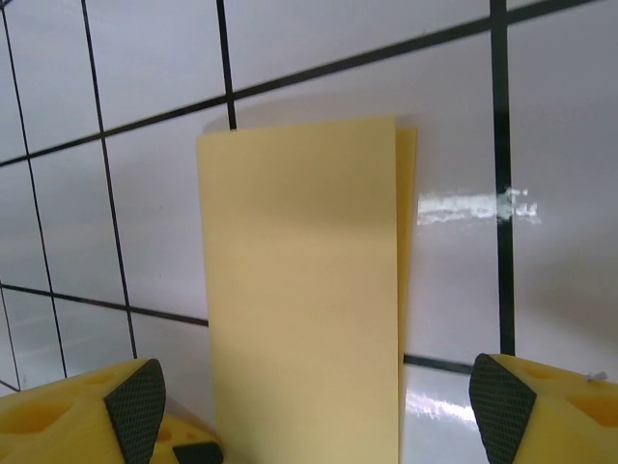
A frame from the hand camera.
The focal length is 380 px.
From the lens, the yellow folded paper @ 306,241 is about 145 mm away.
